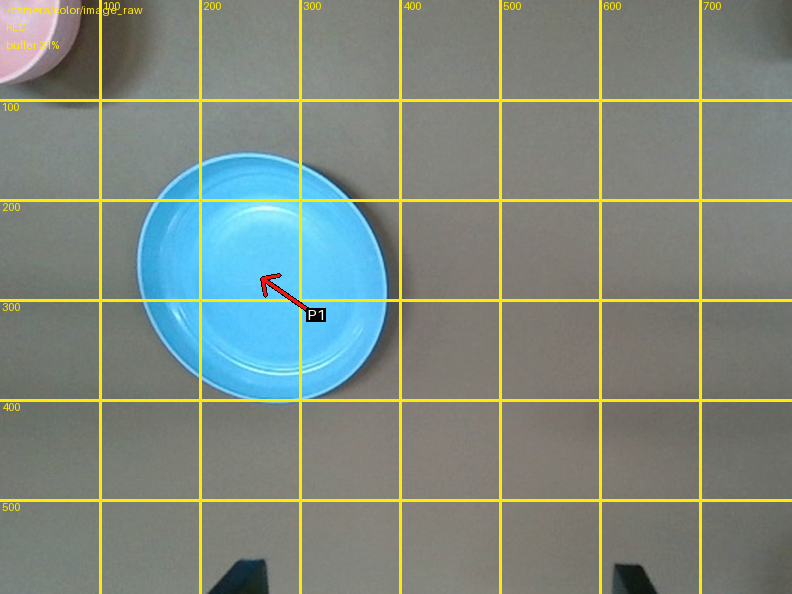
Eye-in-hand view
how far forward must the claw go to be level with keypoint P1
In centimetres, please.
32.6 centimeters
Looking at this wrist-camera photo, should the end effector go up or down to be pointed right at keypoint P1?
up
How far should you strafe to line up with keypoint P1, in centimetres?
left 16.7 centimeters
